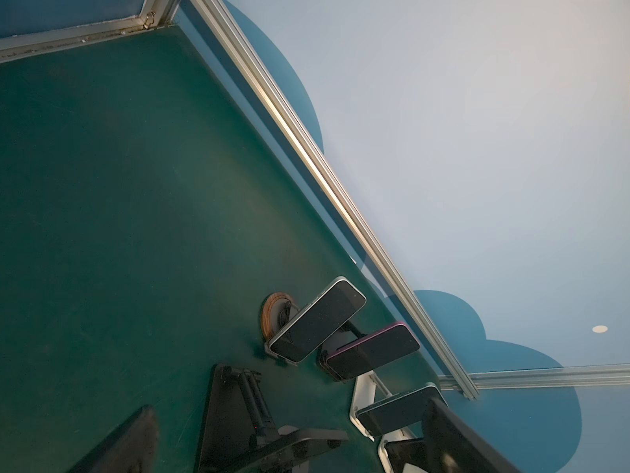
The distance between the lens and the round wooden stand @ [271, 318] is 38.4 cm.
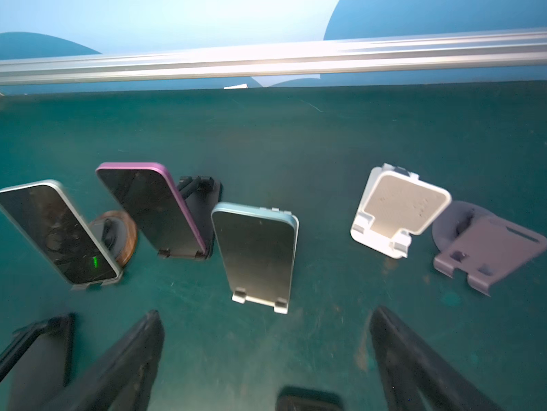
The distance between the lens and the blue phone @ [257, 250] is 20.1 cm.
